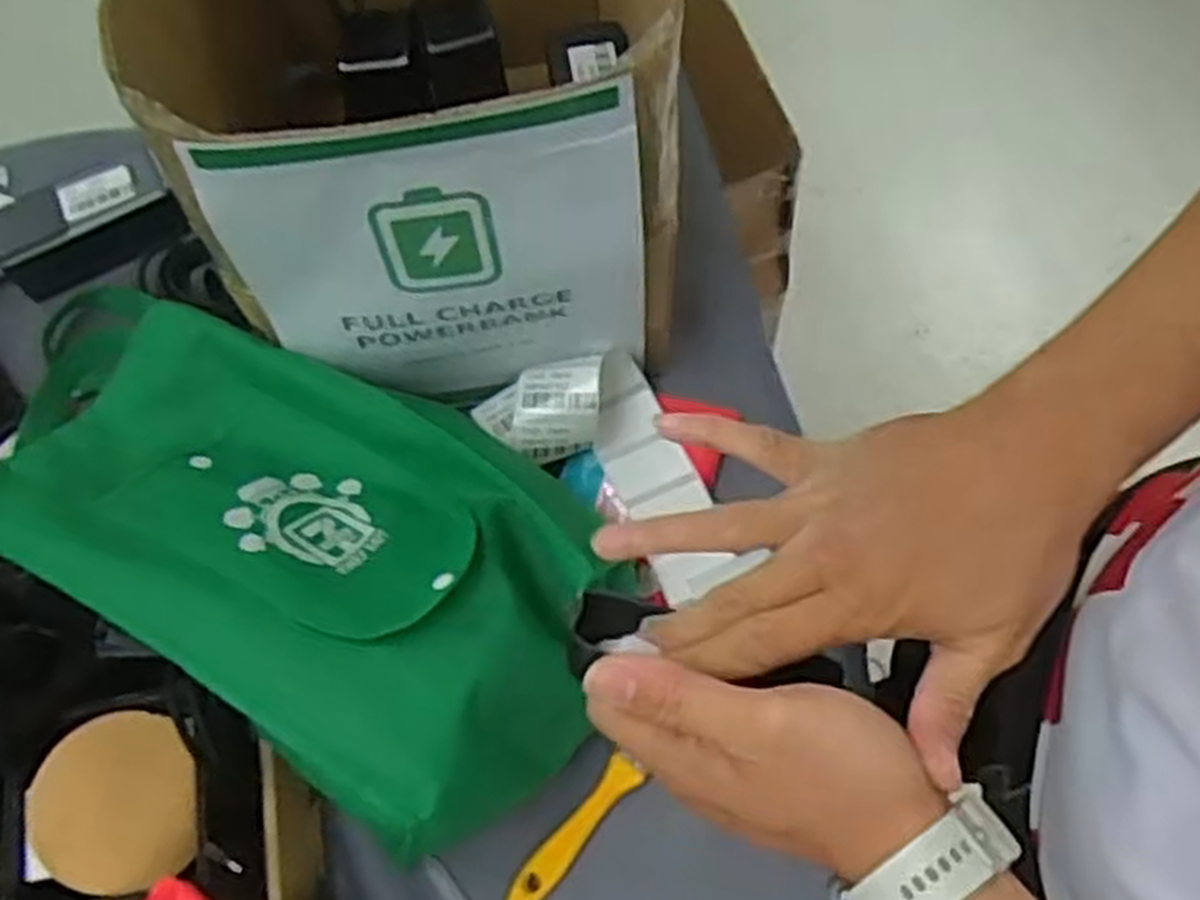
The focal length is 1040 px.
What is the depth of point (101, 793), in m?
0.52
